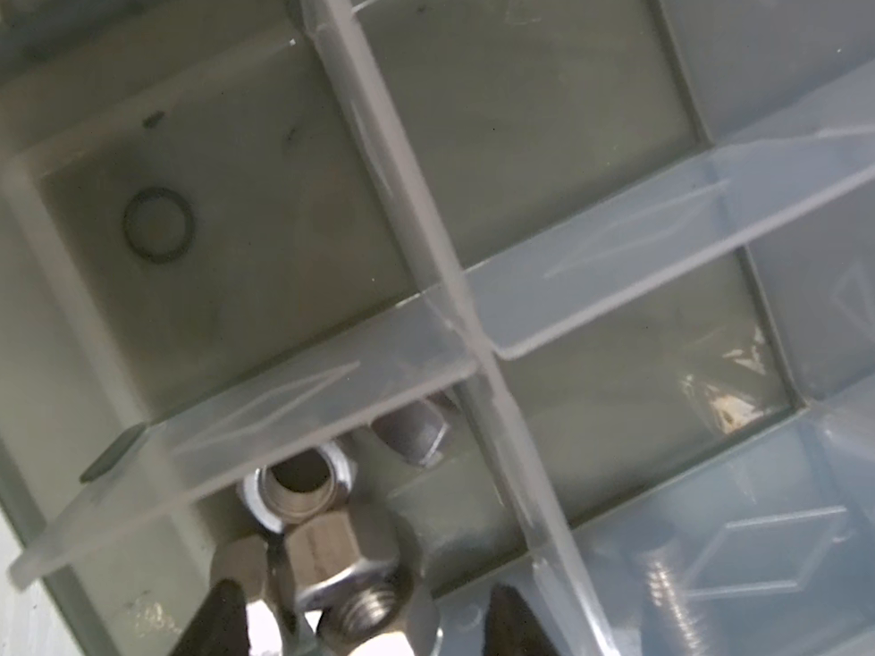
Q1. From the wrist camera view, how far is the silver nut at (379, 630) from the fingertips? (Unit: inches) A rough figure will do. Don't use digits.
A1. one inch

